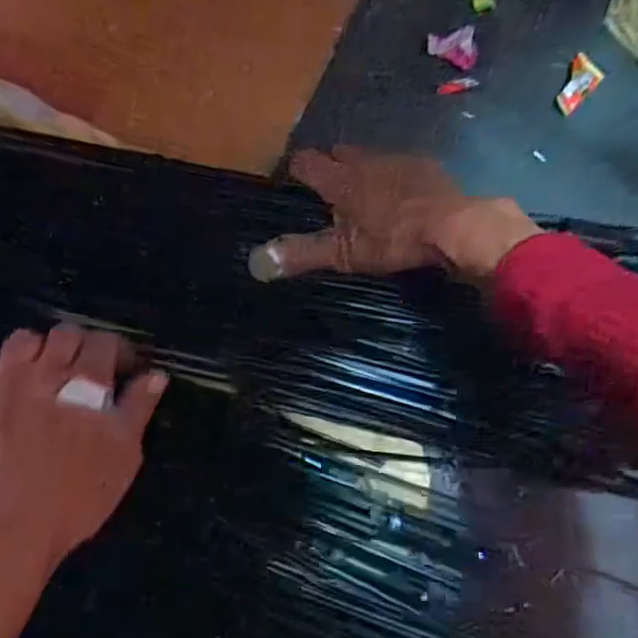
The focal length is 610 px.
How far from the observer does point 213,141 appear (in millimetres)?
540

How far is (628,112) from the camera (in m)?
0.509

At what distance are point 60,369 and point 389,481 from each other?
23.2 cm

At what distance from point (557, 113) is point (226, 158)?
280mm

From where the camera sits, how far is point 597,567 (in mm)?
452

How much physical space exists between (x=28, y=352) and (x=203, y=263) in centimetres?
14.4

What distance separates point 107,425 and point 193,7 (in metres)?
0.377

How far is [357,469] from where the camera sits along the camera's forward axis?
0.437 meters

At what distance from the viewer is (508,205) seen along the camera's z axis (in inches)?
13.25

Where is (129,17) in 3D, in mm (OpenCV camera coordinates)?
(-161, -255, 520)

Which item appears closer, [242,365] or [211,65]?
[242,365]

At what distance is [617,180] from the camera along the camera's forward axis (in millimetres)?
483

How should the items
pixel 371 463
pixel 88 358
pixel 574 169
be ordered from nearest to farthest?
pixel 88 358 → pixel 371 463 → pixel 574 169

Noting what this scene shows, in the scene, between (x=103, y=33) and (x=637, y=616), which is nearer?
(x=637, y=616)

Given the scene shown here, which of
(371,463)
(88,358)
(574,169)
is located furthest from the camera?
(574,169)

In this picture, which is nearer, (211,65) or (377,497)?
(377,497)

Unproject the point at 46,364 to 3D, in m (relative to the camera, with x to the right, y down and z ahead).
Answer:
(-0.149, 0.025, 0.336)

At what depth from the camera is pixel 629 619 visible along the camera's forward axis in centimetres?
43.6

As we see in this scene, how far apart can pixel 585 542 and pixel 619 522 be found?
3.0 centimetres

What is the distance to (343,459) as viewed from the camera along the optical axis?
1.451 ft

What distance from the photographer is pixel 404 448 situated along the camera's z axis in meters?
0.430

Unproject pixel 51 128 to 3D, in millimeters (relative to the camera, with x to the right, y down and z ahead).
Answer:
(-188, -134, 430)

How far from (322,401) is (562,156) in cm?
27.5
